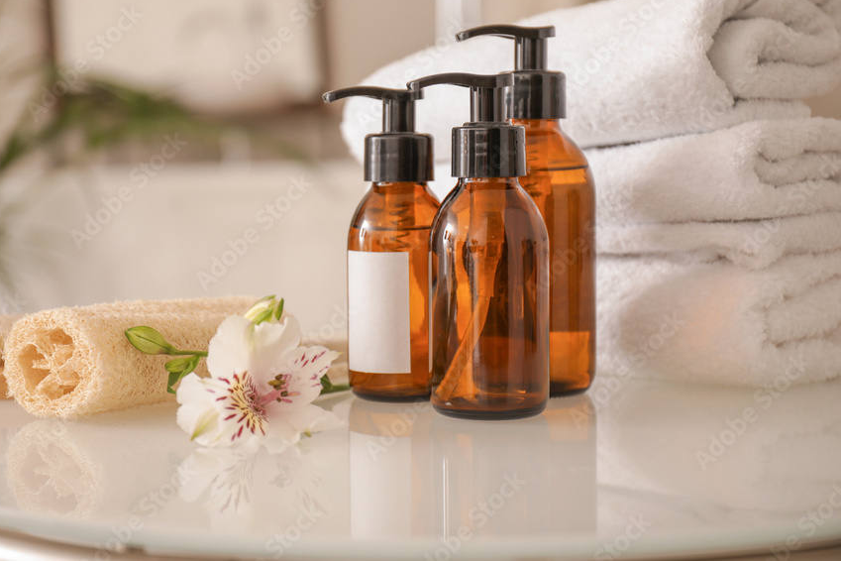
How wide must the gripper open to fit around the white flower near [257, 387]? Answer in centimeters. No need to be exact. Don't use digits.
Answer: seven centimetres
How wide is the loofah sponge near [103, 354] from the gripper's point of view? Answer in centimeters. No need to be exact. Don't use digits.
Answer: five centimetres
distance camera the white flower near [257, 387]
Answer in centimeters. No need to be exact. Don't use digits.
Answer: sixty-five centimetres
